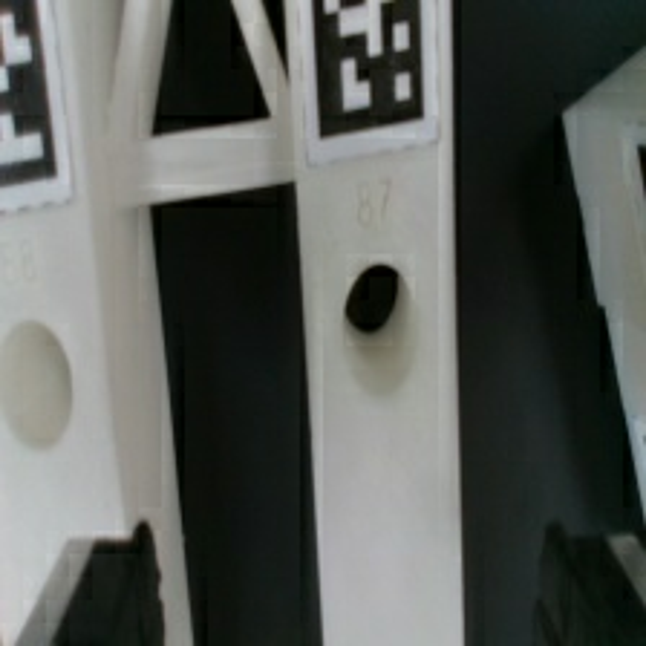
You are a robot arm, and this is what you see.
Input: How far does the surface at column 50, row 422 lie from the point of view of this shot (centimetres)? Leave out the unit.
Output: 9.8
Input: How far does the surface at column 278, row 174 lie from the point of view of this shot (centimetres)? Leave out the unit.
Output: 9.6
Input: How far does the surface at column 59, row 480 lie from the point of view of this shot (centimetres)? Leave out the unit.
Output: 9.5
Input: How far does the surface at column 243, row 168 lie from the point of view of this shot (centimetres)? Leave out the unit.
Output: 9.6
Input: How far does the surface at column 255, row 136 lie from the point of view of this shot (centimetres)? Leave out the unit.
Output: 9.5
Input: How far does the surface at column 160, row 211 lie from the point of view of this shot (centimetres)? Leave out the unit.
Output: 11.8
